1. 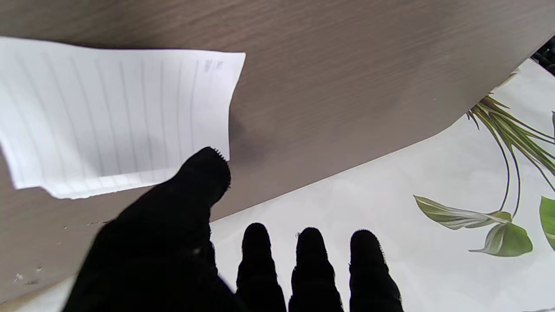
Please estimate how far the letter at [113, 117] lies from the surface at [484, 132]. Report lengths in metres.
0.490
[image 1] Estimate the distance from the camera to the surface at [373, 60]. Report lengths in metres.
0.153
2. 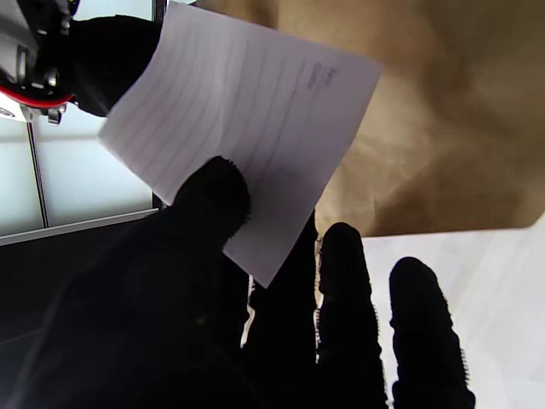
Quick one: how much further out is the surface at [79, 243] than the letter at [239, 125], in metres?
3.067
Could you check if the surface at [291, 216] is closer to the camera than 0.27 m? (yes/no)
Yes
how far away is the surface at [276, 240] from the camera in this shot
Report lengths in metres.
0.118
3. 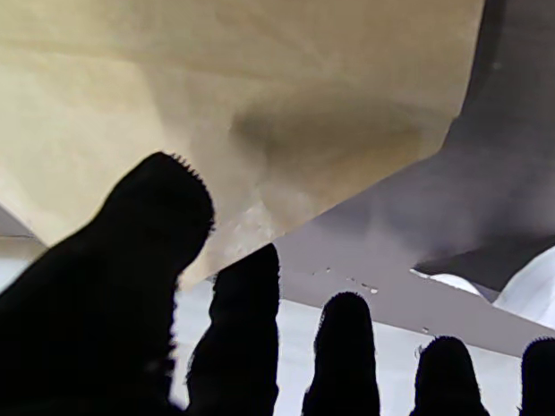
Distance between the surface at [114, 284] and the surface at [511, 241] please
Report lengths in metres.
0.139
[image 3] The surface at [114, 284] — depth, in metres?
0.068
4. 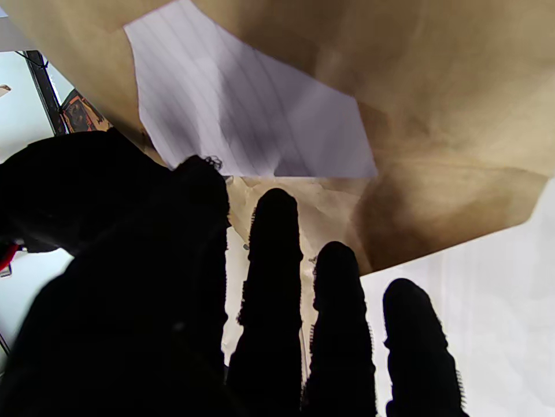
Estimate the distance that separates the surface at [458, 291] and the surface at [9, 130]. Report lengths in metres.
3.791
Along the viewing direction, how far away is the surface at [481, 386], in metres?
0.497
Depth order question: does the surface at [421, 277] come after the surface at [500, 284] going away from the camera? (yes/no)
Yes
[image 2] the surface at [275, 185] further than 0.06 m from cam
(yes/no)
Yes
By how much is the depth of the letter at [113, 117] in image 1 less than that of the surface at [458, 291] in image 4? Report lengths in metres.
0.371
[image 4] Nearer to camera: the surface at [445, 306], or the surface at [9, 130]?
surface at [445, 306]
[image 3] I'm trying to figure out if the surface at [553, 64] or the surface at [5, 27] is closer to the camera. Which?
surface at [553, 64]
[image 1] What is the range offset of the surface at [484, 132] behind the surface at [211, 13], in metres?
0.278
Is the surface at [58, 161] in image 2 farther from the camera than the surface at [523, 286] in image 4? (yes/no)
Yes
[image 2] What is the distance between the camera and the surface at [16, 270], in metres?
2.754
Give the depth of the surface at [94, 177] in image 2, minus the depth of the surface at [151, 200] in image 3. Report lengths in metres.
3.078
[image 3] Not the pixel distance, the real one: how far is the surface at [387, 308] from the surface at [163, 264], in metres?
0.293
